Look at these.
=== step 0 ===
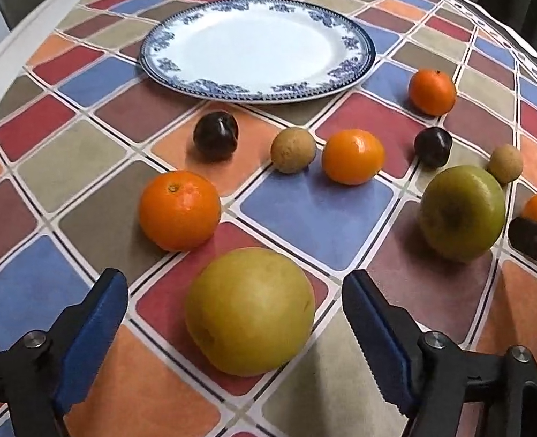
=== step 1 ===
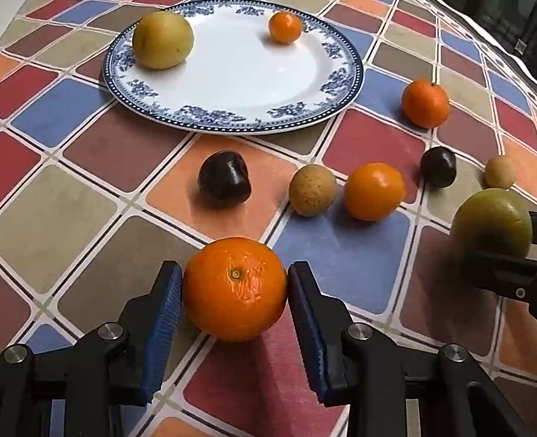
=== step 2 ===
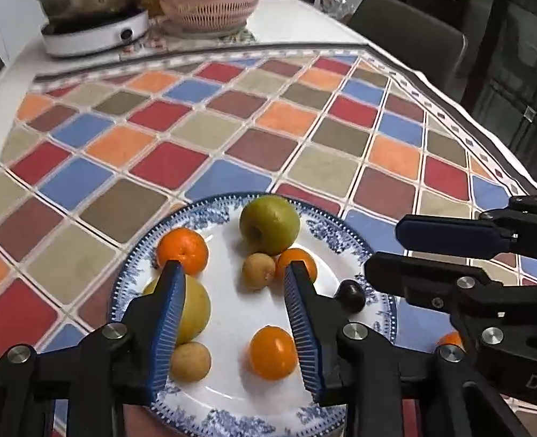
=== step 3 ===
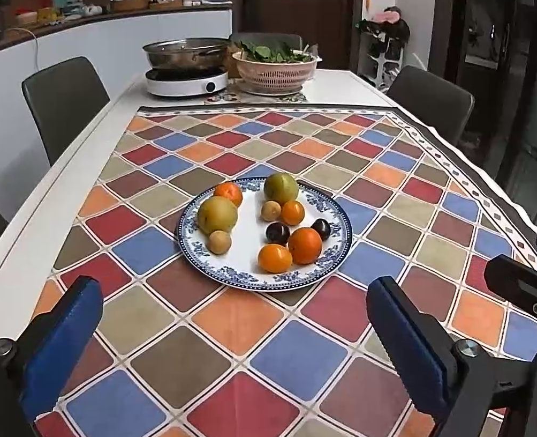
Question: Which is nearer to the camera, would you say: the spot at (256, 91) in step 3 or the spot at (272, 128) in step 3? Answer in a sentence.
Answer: Checking the spot at (256, 91) in step 3 against the spot at (272, 128) in step 3, the one with less depth is the spot at (272, 128) in step 3.

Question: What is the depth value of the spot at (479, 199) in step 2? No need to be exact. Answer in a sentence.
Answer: The camera is separated from the spot at (479, 199) in step 2 by 359 mm.

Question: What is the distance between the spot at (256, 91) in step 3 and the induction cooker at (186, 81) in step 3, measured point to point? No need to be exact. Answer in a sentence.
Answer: distance from the spot at (256, 91) in step 3 to the induction cooker at (186, 81) in step 3 is roughly 204 mm

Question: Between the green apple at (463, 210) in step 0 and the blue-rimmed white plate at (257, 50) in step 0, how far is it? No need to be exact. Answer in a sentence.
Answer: The distance separating the blue-rimmed white plate at (257, 50) in step 0 and the green apple at (463, 210) in step 0 is roughly 225 mm.

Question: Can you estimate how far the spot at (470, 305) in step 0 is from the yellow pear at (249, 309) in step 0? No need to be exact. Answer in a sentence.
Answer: The direct distance between the yellow pear at (249, 309) in step 0 and the spot at (470, 305) in step 0 works out to 123 mm.

